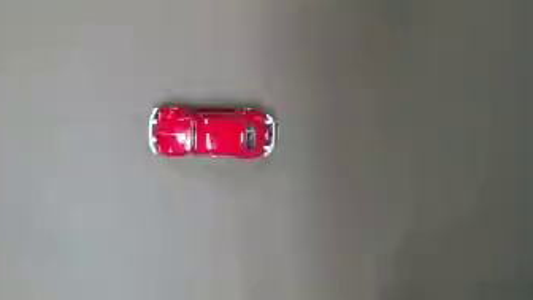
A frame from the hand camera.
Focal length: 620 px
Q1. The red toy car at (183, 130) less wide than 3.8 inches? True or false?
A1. True

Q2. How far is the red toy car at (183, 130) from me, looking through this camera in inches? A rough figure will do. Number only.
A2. 22

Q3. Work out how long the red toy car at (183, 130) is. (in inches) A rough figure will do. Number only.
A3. 5

